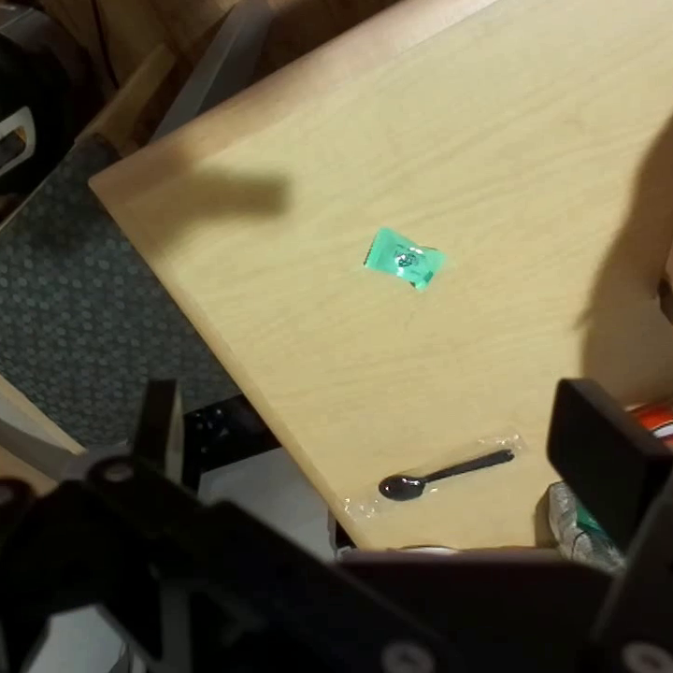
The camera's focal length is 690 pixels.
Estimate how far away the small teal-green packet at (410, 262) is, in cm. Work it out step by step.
Actual size ≈ 5.8 cm
Edge pixels: (371, 245), (434, 273)
Size in the image = sqrt((434 - 371)^2 + (273 - 245)^2) = 69 px
Distance from the camera = focal length * actual size / size in the image = 690 * 5.8 / 69 = 58.0 cm
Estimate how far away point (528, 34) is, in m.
0.449
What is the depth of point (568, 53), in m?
0.454
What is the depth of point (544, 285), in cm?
55.7
